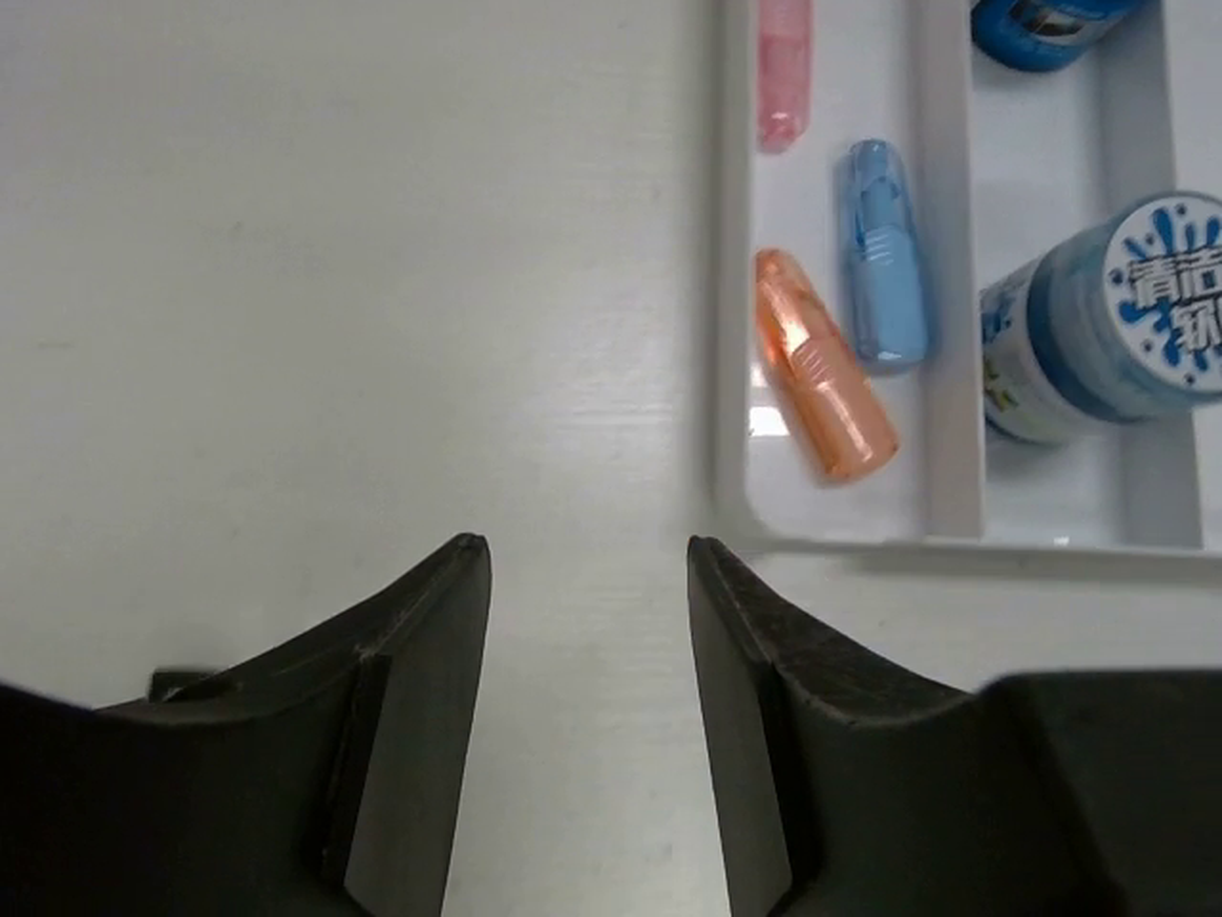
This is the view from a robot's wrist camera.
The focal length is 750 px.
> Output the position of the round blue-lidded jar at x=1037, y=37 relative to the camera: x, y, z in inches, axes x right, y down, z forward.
[6.2, -6.4, 10.9]
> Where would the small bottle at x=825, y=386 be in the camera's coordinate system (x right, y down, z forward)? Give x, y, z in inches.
[2.8, -1.1, 10.0]
